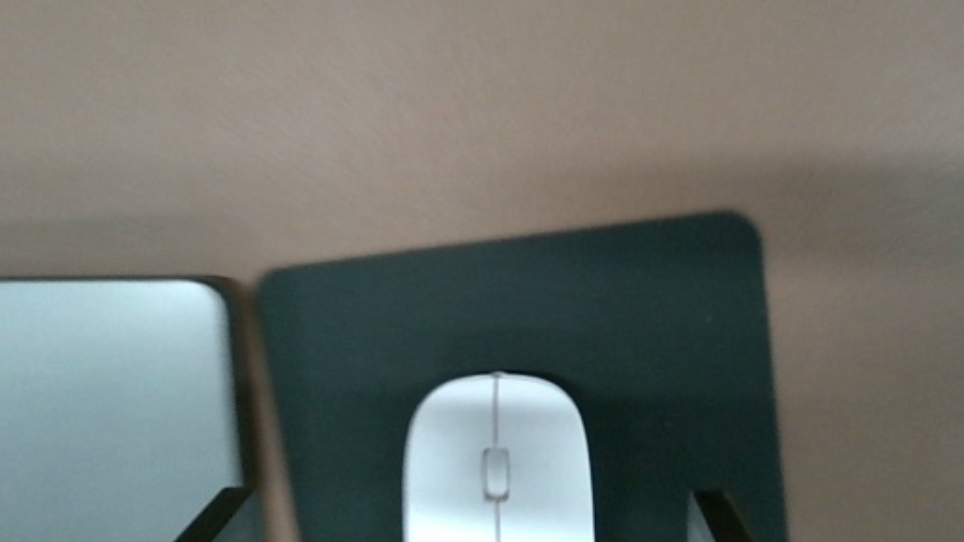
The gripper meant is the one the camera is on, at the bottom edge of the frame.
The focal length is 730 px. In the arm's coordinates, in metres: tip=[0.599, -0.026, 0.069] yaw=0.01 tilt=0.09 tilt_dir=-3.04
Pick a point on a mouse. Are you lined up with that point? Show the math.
Mouse: at (496, 471)
Where the gripper would land: (500, 448)
Offset right in the picture ≈ -0.001 m
Offset up in the picture ≈ -0.007 m
Picture right, in the arm's axes = (cos(yaw), sin(yaw)) = (cos(0.01), sin(0.01)) = (1.000, 0.010)
Picture up, in the arm's axes = (-sin(yaw), cos(yaw)) = (-0.010, 1.000)
Move = offset right × picture right + offset up × picture up = -0.001 × (1.000, 0.010) + (-0.007) × (-0.010, 1.000) = (-0.001, -0.007) m
Target = tip + move = (0.599, -0.026) + (-0.001, -0.007) = (0.598, -0.033) m
Length of the move = √((-0.001)² + (-0.007)²) = 0.007 m
Lined up (within 0.02 m)? 0.007 < 0.02, so yes
